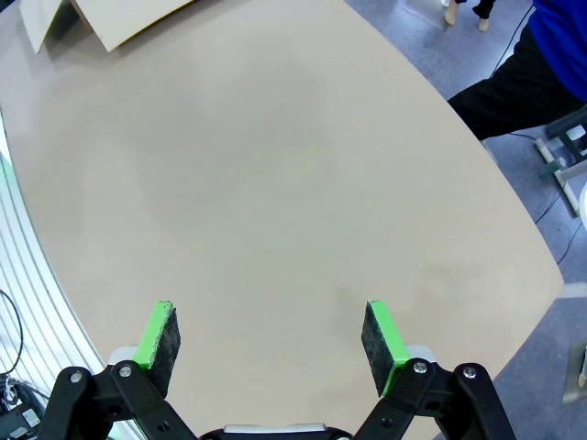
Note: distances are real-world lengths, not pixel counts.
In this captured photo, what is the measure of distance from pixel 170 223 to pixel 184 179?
2.25 inches

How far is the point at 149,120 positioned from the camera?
1.301 feet

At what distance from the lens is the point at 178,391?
34.8 cm

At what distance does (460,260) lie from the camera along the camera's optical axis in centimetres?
39.9

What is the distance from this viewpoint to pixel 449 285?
392 millimetres

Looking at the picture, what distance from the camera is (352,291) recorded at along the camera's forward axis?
0.383 meters

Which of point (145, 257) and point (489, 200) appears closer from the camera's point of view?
point (145, 257)

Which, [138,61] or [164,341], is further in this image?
[138,61]

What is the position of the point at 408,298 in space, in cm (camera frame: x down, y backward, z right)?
(8.8, -38.6, 14.1)

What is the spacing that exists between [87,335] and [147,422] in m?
0.370

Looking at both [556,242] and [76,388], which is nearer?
[76,388]

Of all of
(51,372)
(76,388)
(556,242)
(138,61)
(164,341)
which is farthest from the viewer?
(556,242)

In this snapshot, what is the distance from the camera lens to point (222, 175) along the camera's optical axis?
1.302 feet

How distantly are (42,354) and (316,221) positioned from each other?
1.363ft

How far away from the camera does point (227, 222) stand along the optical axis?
0.387 metres

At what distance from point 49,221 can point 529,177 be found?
1776 mm

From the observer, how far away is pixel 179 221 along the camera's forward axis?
38.4 centimetres

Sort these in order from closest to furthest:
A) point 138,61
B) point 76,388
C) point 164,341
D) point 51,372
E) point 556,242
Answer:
point 76,388 → point 164,341 → point 51,372 → point 138,61 → point 556,242

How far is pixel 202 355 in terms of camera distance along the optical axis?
0.358m

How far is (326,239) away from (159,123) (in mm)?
261

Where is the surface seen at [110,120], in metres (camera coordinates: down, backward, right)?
(-0.148, -0.401, -0.256)

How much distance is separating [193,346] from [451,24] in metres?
1.907

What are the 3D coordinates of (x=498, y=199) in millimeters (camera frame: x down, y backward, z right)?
(-39, -419, 296)
